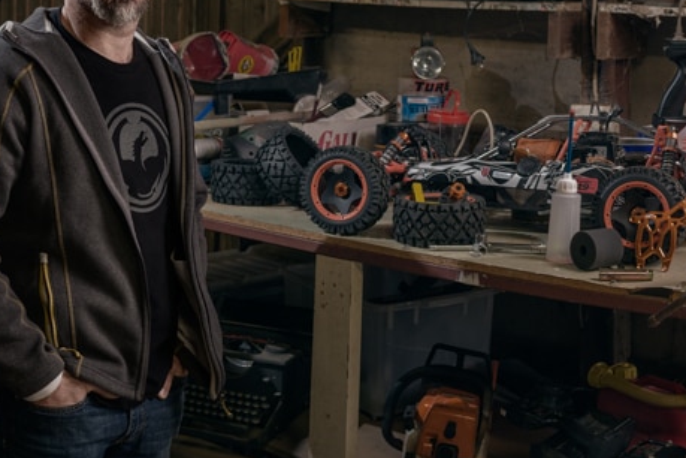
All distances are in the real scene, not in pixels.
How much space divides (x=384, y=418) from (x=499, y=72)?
1.36 meters

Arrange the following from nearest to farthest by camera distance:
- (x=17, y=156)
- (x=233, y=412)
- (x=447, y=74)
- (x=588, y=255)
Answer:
(x=17, y=156)
(x=588, y=255)
(x=233, y=412)
(x=447, y=74)

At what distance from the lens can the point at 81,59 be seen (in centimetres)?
215

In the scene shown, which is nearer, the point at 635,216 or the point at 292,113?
the point at 635,216

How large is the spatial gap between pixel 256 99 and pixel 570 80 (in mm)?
1006

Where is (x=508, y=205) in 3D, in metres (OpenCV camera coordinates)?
(0.39, -0.05, 2.92)

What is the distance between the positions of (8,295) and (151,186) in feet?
1.09

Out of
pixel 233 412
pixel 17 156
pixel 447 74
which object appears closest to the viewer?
pixel 17 156

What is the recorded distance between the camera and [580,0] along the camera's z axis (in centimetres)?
371

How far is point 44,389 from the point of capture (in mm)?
2055

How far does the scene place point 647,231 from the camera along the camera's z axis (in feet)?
8.15

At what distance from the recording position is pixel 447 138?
3.51m

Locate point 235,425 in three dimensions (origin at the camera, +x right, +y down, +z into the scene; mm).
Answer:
(-294, 537, 3418)

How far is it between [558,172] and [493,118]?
4.35ft

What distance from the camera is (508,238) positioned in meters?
2.83

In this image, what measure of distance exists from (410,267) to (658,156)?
61 centimetres

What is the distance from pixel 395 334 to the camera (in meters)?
3.48

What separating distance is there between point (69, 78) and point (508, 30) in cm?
218

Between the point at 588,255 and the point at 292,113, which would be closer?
the point at 588,255

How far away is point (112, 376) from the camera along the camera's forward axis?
7.03 ft

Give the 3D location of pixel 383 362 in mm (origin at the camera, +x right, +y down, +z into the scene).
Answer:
(114, 375, 3489)

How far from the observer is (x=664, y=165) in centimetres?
267

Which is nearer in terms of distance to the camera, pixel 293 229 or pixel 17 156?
pixel 17 156
